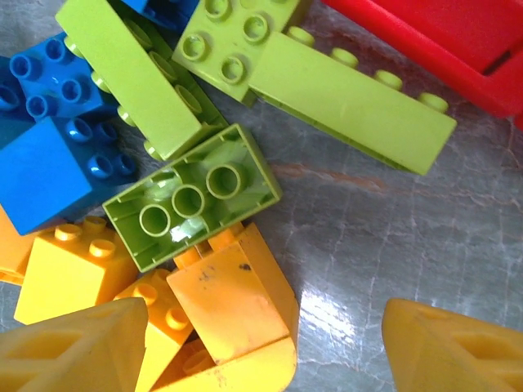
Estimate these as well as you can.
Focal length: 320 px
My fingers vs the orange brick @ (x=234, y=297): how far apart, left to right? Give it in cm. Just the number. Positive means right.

-1.1

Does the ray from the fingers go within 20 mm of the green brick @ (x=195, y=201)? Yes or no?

No.

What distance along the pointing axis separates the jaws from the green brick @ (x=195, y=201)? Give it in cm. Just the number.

4.5

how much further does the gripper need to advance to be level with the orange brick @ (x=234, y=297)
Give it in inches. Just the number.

0.7

